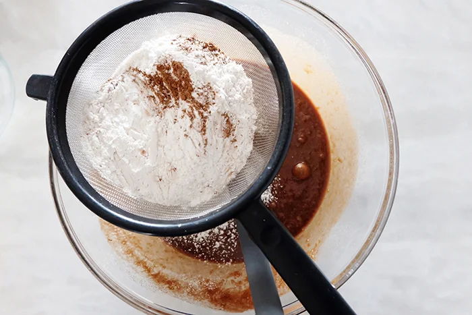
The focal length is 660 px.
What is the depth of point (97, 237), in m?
0.535
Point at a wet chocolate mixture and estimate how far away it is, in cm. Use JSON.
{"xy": [285, 188], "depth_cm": 52.2}
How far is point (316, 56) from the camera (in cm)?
55.0
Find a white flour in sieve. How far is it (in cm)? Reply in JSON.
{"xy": [172, 122], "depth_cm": 46.2}
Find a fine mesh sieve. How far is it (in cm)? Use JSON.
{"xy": [132, 42], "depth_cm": 50.2}
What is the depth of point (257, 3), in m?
0.547
